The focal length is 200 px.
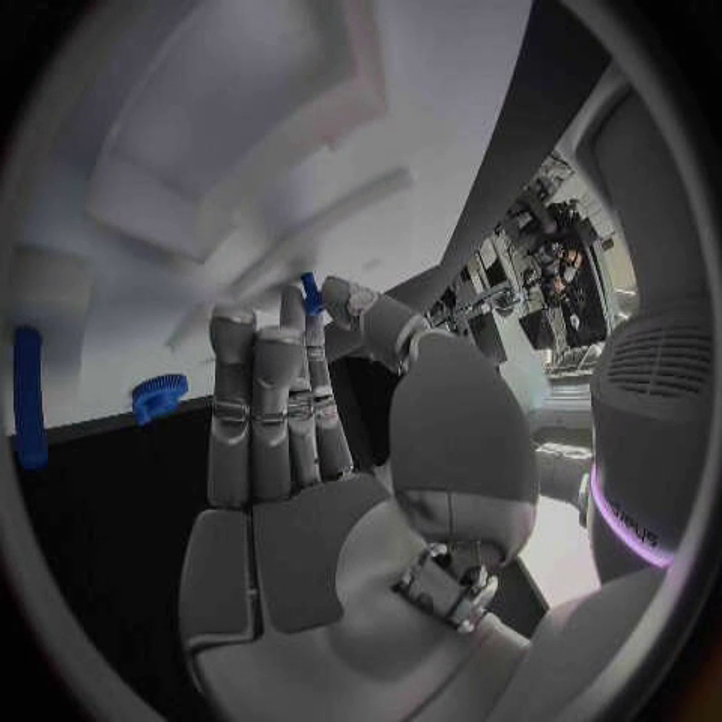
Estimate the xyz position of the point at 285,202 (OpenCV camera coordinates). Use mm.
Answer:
(-30, -53, 72)

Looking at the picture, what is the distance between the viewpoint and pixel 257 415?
0.078 meters

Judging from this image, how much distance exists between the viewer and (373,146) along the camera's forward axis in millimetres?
64

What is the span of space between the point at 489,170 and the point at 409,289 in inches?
7.96

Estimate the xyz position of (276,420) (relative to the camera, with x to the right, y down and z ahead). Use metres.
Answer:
(-0.034, 0.021, 0.081)

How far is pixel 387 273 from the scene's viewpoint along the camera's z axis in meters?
0.191

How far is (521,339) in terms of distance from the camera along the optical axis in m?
2.443

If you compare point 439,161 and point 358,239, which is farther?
point 358,239

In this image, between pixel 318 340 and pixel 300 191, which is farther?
pixel 318 340

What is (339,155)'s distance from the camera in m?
0.063

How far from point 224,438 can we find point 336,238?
0.315 feet

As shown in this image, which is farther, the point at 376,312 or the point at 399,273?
the point at 399,273

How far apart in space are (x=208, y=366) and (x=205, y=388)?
0.093 meters

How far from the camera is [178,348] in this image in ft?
0.387

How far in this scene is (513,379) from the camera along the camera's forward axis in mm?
2623

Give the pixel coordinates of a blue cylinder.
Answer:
(27, 394)

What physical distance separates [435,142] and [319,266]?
0.087 metres

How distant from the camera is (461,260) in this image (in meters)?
0.260
